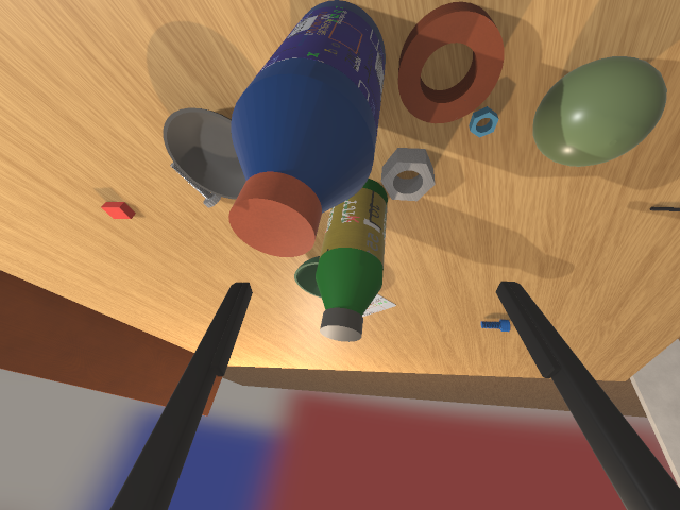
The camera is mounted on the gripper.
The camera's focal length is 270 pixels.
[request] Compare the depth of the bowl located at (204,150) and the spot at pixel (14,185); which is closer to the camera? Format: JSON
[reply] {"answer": "bowl located at (204,150)"}
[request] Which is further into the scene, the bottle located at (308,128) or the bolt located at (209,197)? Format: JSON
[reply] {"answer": "bolt"}
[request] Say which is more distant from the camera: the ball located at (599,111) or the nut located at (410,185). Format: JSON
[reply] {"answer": "nut"}
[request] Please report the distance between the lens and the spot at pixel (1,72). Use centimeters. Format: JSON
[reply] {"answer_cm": 22.3}
